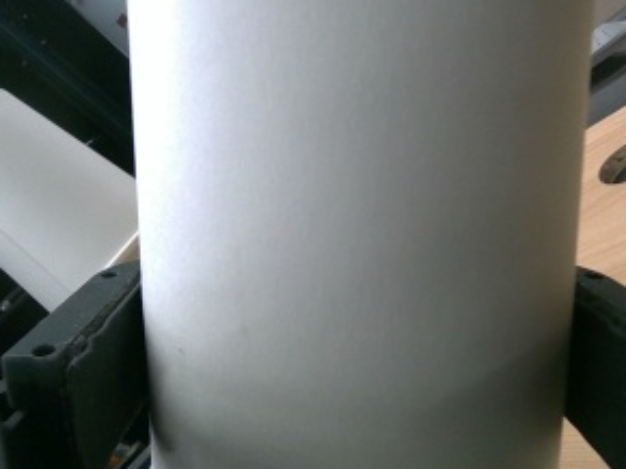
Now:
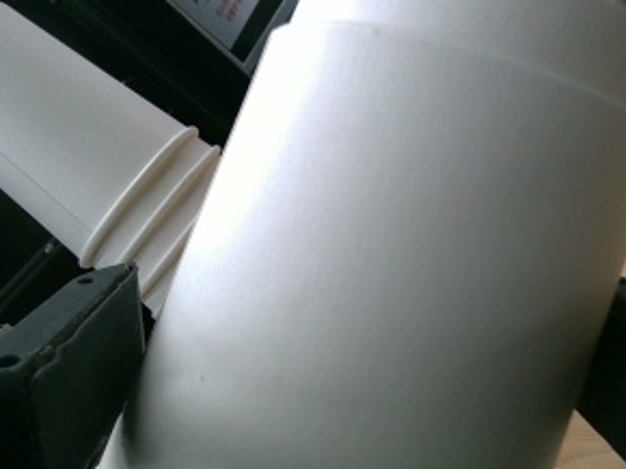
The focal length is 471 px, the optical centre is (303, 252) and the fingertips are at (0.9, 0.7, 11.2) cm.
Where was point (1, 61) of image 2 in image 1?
[0, 143]
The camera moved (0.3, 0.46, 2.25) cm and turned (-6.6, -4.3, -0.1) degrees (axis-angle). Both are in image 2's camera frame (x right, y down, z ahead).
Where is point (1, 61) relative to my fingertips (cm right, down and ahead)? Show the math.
Same point in image 1: (0, 143)
Lens distortion: small
With the camera's turn undone = (0, 143) rotated by (6.6, 4.3, 0.1) degrees = (39, 90)
Shift in x = 39 - 1 = 38 px
Pixels from centre = 39 - 303 = -264 px
Depth = (focal length · move right - pixels from centre · move ahead) / shift = (471 · 0.3 - (-264) · 2.25) / 38 = (141.3 - (-594)) / 38 = 735.3 / 38 = 19.3 cm
Right of the camera = (x - centre x) · depth / focal length = (1 - 303) · 19.3 / 471 = -12.4 cm
Down from the camera = (y - centre y) · depth / focal length = (61 - 252) · 19.3 / 471 = -7.8 cm
Offset = (right, down, depth) - fingertips = (-12.4, -7.8, 19.3) - (0.9, 0.7, 11.2) = (-13.3, -8.5, 8.1) cm
Between the fingers? no
